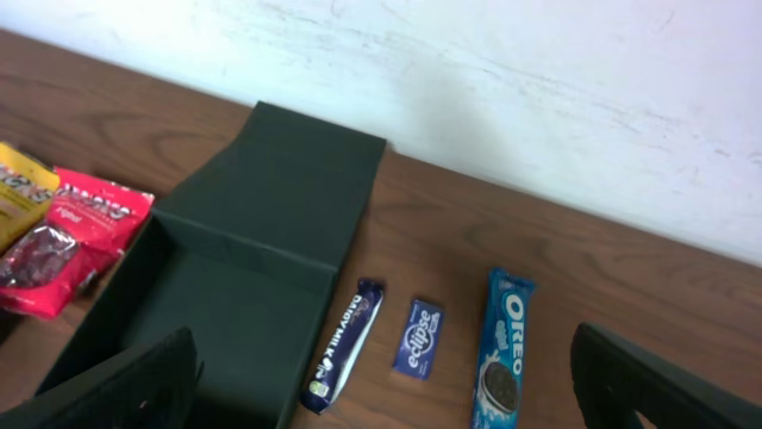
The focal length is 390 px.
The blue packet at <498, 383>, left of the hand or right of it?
Right
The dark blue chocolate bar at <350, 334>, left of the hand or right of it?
Left
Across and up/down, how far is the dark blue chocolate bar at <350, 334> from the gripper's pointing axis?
3.0 cm to the left and 21.9 cm down
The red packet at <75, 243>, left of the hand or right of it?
Left
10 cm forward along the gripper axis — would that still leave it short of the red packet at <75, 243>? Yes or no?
Yes
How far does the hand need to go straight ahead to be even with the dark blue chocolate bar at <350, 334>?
25.1 cm
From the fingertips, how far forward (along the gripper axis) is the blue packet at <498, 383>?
21.5 cm
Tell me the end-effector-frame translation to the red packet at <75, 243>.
32.2 cm to the left, 12.7 cm down and 28.1 cm forward
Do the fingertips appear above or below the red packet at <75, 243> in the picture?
Below
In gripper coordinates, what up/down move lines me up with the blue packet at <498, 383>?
25.1 cm down
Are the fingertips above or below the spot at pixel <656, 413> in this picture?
Above
